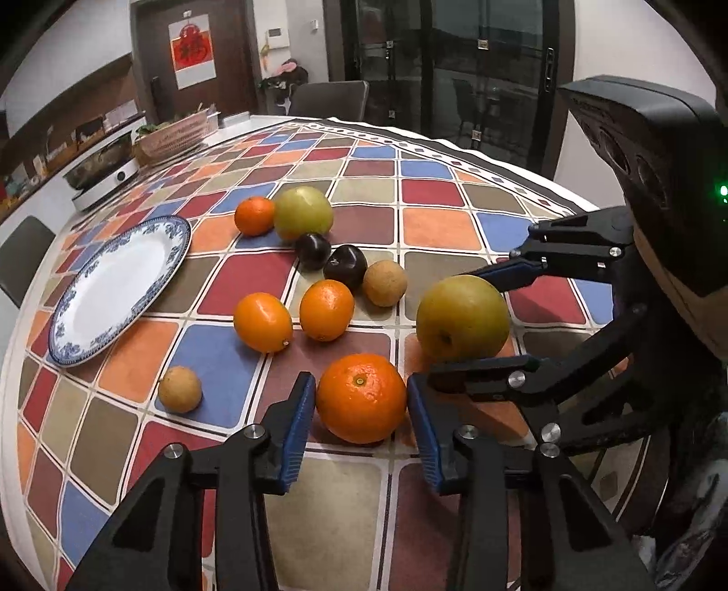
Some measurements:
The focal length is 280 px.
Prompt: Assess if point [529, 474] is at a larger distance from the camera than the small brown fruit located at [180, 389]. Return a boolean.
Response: false

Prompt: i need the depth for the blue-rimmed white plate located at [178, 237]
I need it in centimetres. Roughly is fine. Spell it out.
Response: twenty-four centimetres

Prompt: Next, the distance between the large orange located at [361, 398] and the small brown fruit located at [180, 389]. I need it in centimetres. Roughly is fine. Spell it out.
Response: ten centimetres

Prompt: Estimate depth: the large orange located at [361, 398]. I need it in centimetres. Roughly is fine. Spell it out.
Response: ten centimetres

